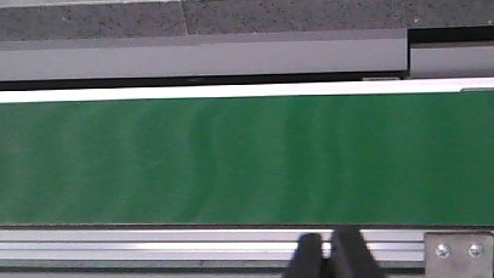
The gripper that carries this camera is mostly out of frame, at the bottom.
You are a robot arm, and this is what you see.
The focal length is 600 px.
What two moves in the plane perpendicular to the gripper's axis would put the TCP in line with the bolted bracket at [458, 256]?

right 2.5 in; down 4.0 in

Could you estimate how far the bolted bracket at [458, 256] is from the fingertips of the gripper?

7.7 in

